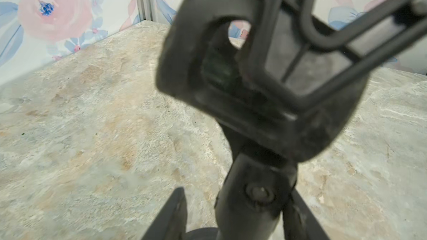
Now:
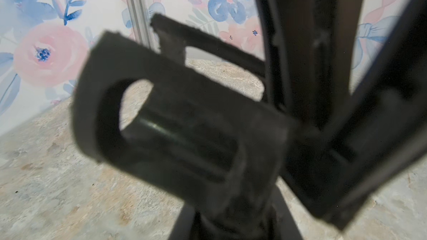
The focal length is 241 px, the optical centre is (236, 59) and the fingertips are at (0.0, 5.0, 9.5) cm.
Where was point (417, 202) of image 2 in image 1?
[392, 174]
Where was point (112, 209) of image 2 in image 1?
[115, 156]
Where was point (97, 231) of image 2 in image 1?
[101, 174]
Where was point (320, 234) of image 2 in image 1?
[304, 192]
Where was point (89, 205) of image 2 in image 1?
[93, 151]
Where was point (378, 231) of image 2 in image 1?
[355, 194]
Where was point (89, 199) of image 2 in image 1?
[93, 146]
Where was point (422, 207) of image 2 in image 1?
[396, 179]
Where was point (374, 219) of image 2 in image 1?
[352, 184]
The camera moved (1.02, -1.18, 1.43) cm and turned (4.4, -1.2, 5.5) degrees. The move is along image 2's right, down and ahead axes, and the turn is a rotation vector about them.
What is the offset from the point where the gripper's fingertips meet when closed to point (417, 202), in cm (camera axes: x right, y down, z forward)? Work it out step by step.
Same point in image 1: (392, 174)
Lens distortion: small
Without the rotation = (392, 174) rotated by (-4.4, 1.2, -5.5) degrees = (417, 183)
Disparity in y = 183 - 202 = -19 px
Pixels from centre = 183 - 59 = 124 px
Depth = (focal length · move down - pixels from centre · move ahead) / disparity = (241 · (-1.18) - 124 · 1.43) / (-19) = (-284.38 - 177.32) / (-19) = -461.7 / (-19) = 24.3 cm
Right of the camera ≈ 18.4 cm
Down from the camera ≈ 13.6 cm
From the fingertips = (right, down, depth) - fingertips = (18.4, 13.6, 24.3) - (0.0, 5.0, 9.5) = (18.4, 8.6, 14.8) cm
Between the fingers? no
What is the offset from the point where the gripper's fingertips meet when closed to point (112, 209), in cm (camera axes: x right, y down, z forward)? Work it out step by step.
Same point in image 1: (115, 156)
Lens distortion: small, but non-square pixels can throw off triangulation
Depth ≈ 26.4 cm
Right of the camera ≈ -13.5 cm
Down from the camera ≈ 15.4 cm
From the fingertips = (right, down, depth) - fingertips = (-13.5, 15.4, 26.4) - (0.0, 5.0, 9.5) = (-13.5, 10.4, 16.9) cm
Between the fingers? no
